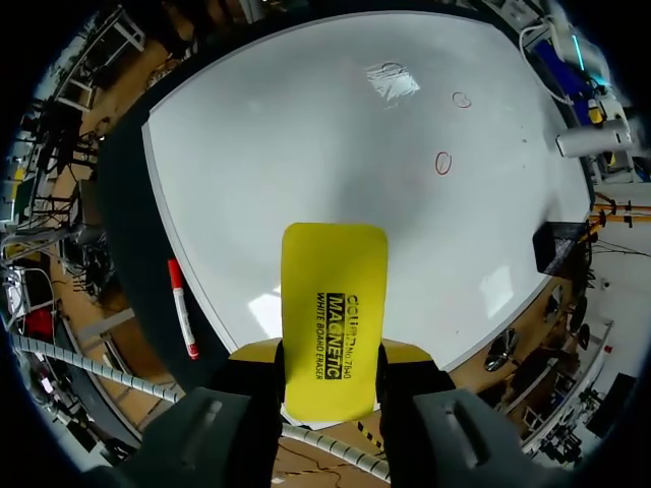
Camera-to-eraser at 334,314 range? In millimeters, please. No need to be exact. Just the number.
87
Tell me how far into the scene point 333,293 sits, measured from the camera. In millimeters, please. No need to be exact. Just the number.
88
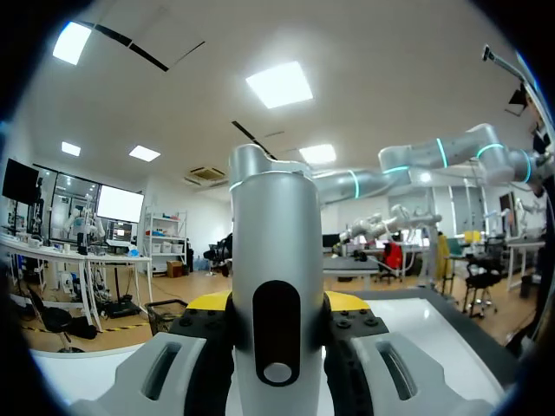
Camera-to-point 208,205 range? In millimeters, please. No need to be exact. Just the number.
5515
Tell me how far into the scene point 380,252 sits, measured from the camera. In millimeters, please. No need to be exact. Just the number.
3829
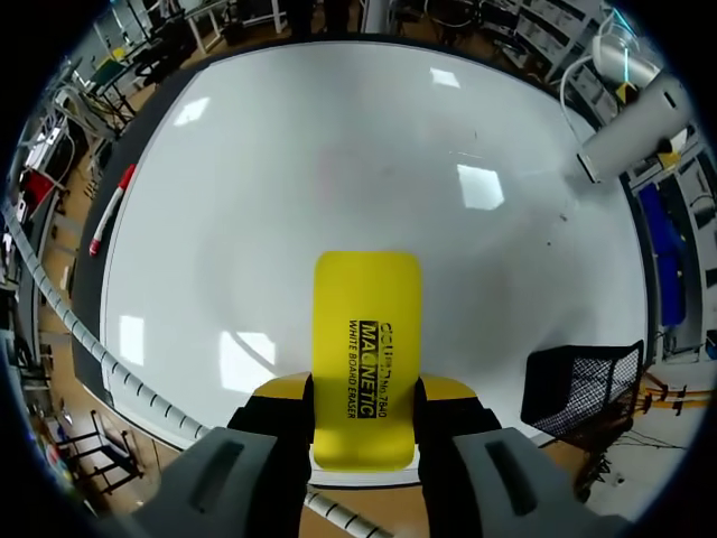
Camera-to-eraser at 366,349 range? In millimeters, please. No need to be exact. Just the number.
92
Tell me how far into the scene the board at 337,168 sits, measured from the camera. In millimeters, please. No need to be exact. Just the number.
194
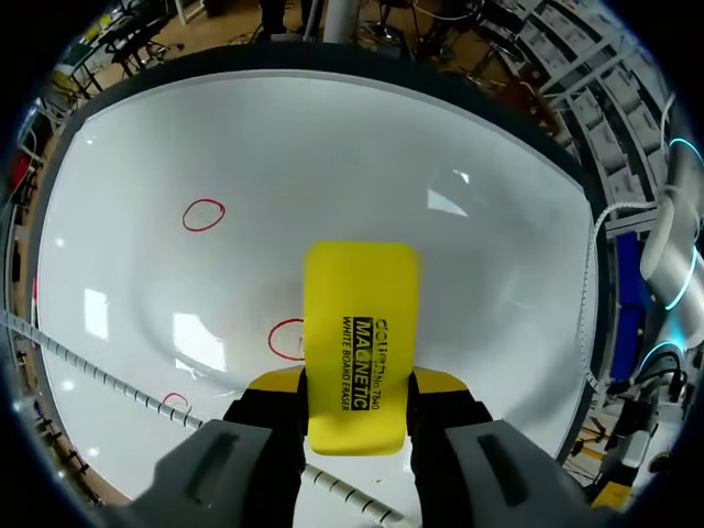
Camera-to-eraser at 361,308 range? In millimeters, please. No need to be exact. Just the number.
89
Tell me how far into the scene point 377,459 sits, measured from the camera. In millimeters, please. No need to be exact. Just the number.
141
